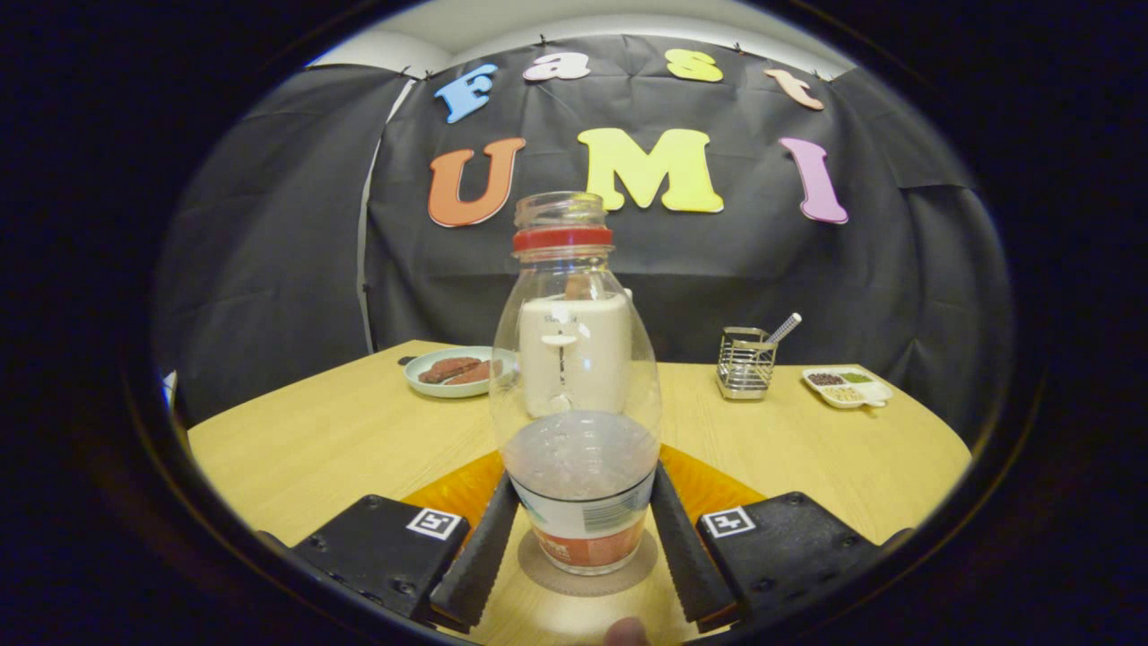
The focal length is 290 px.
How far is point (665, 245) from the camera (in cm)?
59.5
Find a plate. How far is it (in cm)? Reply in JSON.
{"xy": [420, 364], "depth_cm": 48.1}
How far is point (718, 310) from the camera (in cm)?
59.0
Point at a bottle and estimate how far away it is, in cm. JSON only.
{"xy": [576, 393], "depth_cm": 8.5}
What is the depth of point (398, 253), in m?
0.778
